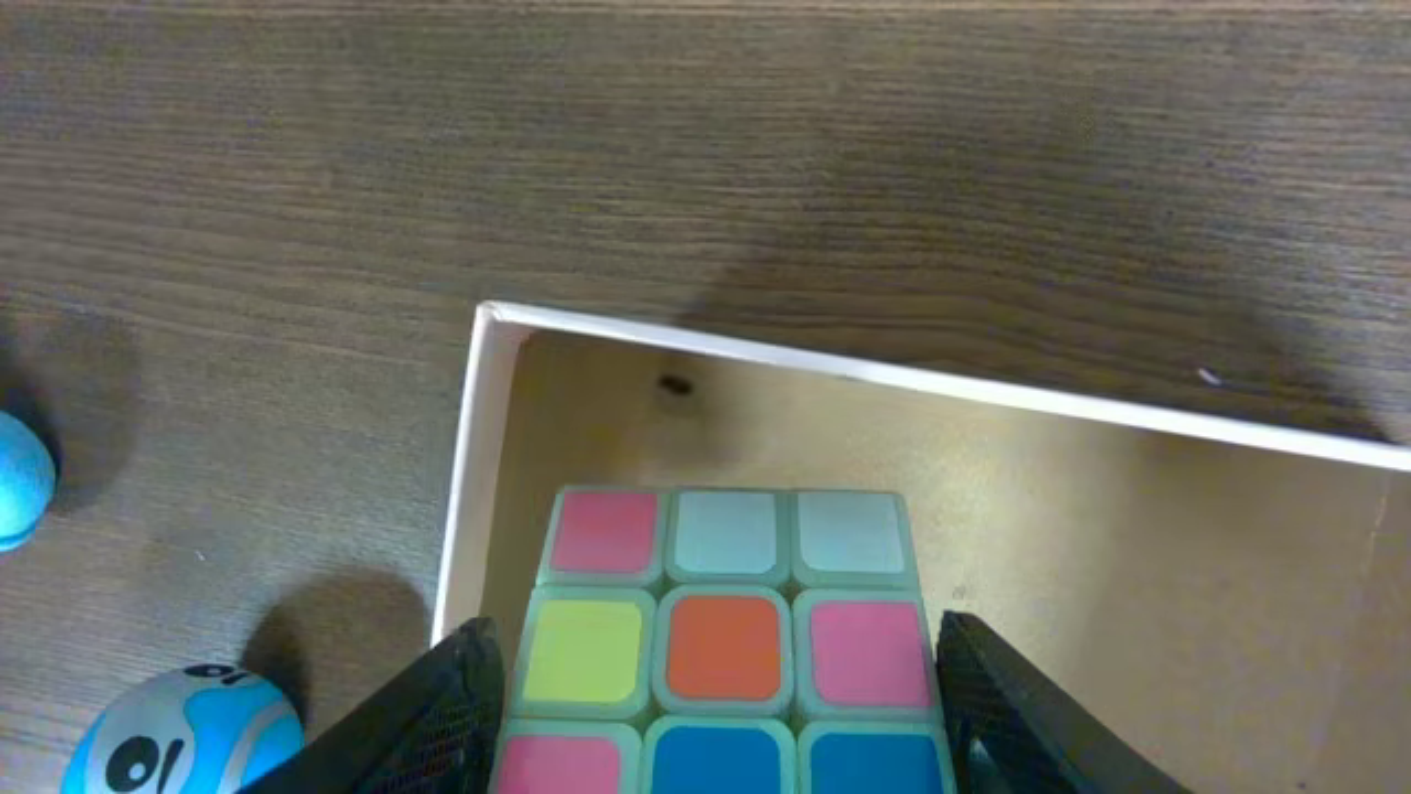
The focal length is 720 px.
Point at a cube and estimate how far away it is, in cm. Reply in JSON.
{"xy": [722, 658], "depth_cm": 8.8}
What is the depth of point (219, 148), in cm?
23.4
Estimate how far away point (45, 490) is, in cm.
24.4
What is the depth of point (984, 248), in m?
0.186
